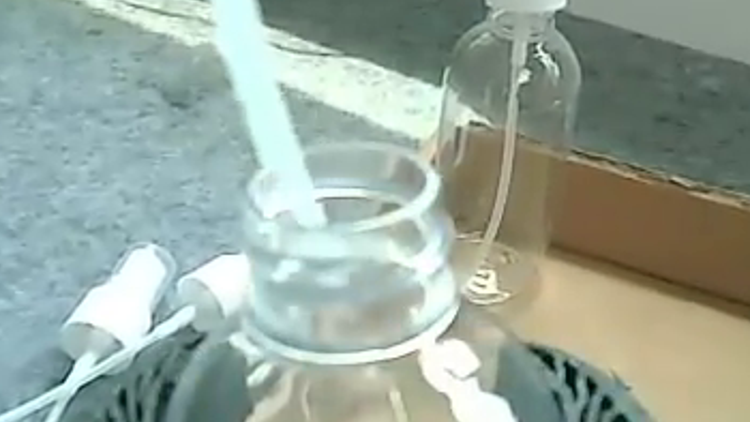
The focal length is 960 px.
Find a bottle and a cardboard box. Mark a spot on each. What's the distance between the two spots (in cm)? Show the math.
Bottle: at (508, 88), depth ≈ 28.1 cm
Cardboard box: at (748, 318), depth ≈ 32.7 cm
Offset in the image plane ≈ 11.3 cm
Depth offset = 32.7 − 28.1 = 4.6 cm
Straight-line distance = √(offset in the image plane² + depth offset²) = √(11.3² + 4.6²) = 12.2 cm
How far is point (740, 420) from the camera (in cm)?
29.3
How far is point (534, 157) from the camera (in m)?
0.29
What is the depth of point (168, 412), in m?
0.10
